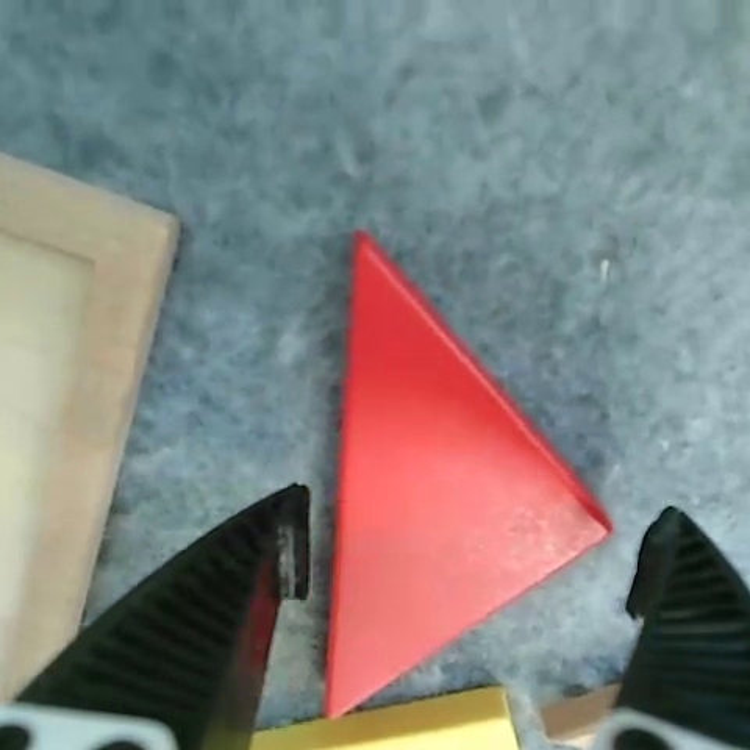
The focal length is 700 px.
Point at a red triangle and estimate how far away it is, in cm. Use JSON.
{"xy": [460, 508], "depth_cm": 12.4}
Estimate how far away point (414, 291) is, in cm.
11.3
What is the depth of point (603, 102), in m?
0.106
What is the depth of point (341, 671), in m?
0.139
